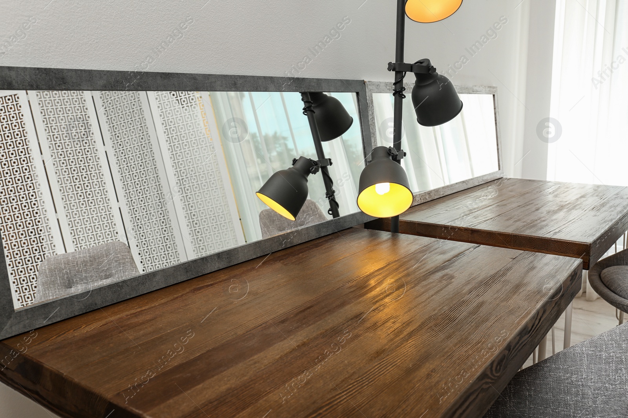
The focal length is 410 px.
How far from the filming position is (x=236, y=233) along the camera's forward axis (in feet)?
3.76

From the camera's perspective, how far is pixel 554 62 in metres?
2.96

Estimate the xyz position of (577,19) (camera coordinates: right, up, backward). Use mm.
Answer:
(1816, 1310, -2812)

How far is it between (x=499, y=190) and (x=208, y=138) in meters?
1.63

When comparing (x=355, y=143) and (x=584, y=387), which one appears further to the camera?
(x=355, y=143)

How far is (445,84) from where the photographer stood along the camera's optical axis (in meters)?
1.30

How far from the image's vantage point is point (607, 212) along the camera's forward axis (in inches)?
60.7

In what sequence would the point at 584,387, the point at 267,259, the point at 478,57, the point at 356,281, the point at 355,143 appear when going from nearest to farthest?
1. the point at 584,387
2. the point at 356,281
3. the point at 267,259
4. the point at 355,143
5. the point at 478,57

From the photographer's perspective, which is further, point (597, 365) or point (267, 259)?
point (267, 259)

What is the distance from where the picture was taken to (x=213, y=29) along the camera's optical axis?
1199 millimetres

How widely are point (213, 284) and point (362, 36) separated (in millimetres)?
1230

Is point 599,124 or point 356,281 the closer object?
point 356,281

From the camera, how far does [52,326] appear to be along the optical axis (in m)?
0.82

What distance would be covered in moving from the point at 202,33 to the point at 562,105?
110 inches

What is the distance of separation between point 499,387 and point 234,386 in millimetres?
420

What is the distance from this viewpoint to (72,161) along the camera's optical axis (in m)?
0.88

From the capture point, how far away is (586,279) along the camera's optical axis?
2807 mm

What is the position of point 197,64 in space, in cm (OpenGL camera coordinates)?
(-33, 41, -116)

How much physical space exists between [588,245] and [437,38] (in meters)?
1.41

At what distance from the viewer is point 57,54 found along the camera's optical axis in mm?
903

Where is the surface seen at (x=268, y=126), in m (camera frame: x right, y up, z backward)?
(-0.14, 0.25, -1.25)

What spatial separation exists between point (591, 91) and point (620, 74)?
0.18m

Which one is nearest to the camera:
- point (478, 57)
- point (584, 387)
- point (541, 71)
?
point (584, 387)
